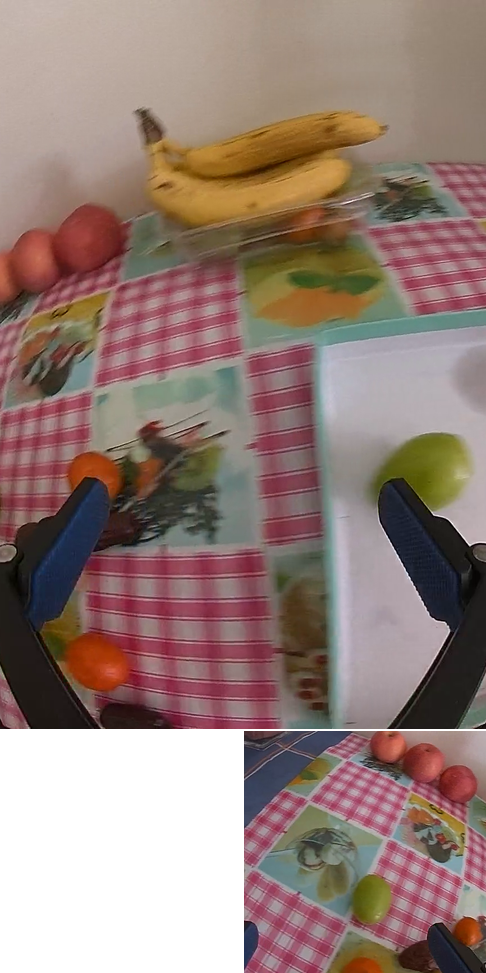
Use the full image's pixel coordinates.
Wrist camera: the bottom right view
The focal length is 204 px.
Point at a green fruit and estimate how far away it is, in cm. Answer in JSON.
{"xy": [371, 898], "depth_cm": 18.6}
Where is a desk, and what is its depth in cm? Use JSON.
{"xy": [284, 948], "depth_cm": 18.3}
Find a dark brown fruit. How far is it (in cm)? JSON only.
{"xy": [415, 956], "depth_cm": 17.5}
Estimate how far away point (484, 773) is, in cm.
32.6
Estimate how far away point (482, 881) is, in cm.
25.1
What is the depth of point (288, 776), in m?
0.30
